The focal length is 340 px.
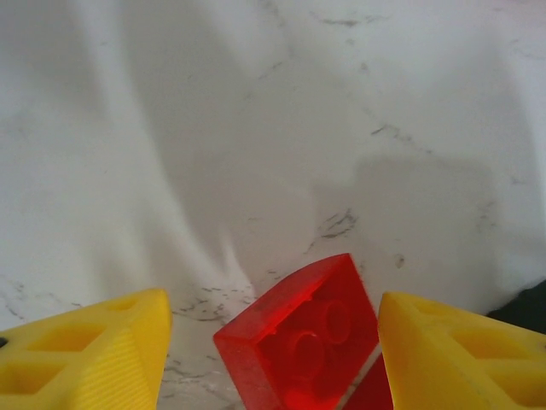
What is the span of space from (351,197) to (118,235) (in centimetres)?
8.0

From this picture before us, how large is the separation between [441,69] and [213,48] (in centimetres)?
8.3

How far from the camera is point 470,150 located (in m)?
0.125

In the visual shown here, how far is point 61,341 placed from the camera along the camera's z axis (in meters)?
0.071

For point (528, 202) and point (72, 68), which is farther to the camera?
point (528, 202)

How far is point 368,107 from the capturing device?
0.389ft

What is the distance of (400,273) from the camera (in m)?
0.122

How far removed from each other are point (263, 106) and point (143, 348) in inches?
3.17

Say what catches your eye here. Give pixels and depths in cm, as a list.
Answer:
- translucent red lego (299, 342): 9.5 cm

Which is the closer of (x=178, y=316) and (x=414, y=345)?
(x=414, y=345)

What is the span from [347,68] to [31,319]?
0.437ft

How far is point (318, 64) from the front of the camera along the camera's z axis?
11.5 cm

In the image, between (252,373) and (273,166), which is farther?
(273,166)

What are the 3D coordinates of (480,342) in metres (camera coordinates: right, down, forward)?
(0.044, 0.029, 0.070)

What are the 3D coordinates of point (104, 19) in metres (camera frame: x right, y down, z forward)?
(-0.053, -0.059, 0.105)

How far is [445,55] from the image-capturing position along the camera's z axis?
0.122 metres

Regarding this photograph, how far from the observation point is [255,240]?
11.4 centimetres

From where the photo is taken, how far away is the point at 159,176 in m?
0.109
